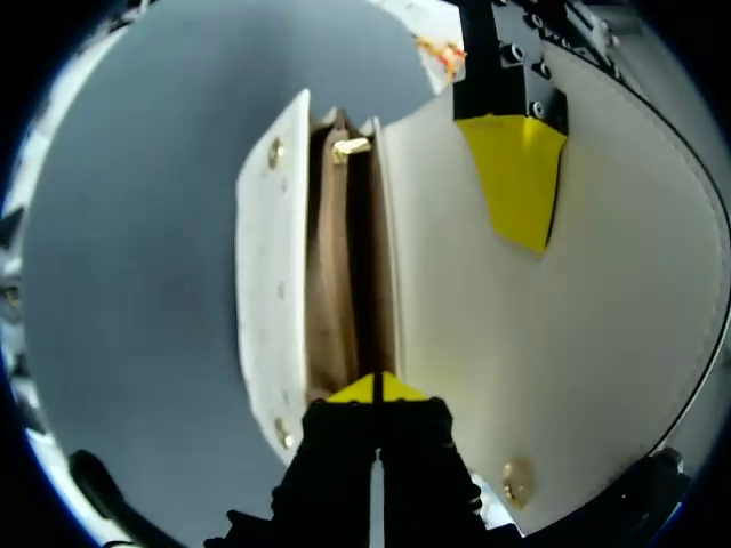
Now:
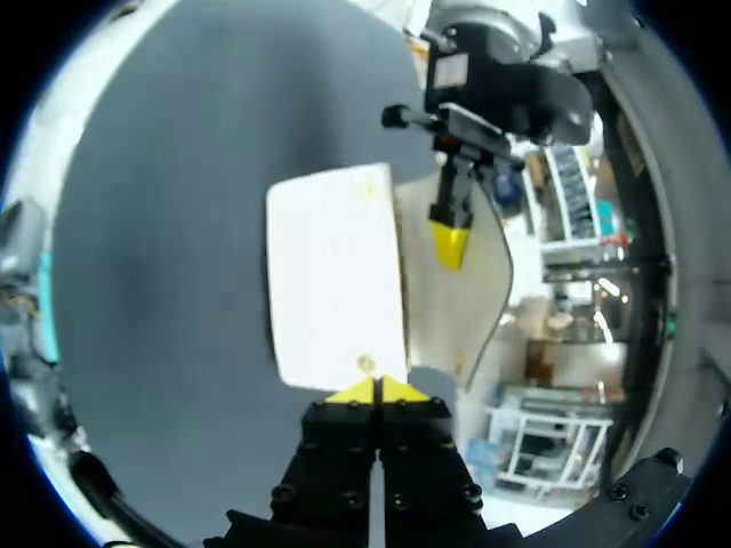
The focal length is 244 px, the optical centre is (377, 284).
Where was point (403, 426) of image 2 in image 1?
on the gripper
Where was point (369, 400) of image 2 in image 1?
on the gripper
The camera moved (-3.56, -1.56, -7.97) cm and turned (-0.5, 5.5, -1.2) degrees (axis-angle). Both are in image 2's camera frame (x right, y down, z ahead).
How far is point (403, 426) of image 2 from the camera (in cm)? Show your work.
Same point in image 1: it moves with the camera, so can't triangulate
Depth by eye ≈ 6.7 cm
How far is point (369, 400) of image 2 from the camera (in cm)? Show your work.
Same point in image 1: it moves with the camera, so can't triangulate
Depth by eye ≈ 8.7 cm
